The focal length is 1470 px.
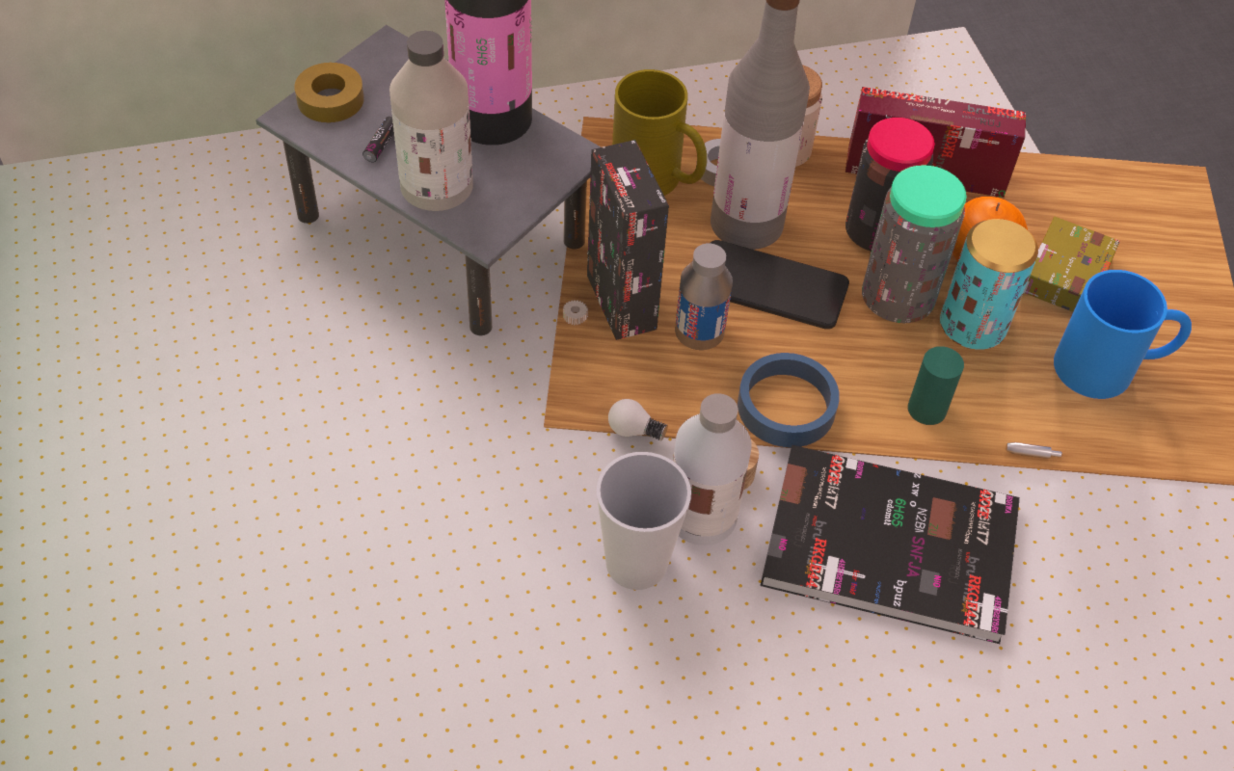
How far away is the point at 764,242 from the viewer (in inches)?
58.60

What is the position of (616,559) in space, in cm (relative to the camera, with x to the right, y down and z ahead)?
(0.0, 14.4, 121.8)

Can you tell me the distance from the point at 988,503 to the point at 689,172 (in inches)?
19.20

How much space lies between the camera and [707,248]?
1.345 meters

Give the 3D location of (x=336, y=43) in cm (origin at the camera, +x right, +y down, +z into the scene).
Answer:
(-32.2, -39.3, 168.9)

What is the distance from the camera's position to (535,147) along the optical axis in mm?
1387

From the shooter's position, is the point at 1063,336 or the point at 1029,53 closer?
the point at 1063,336

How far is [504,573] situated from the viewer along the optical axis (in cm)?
125.9

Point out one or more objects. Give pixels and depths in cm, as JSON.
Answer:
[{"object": "mug", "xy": [657, 131], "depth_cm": 145.4}, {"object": "battery", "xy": [379, 140], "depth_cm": 136.6}]

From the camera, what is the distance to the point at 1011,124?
149.1 cm

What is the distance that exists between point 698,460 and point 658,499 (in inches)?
2.52

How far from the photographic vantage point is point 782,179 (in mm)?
1423

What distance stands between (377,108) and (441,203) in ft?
0.493

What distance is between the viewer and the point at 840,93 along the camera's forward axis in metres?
1.643

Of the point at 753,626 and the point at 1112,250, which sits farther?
the point at 1112,250

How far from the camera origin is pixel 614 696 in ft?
3.923

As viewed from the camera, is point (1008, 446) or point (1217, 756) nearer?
point (1217, 756)

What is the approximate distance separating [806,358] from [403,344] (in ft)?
1.257
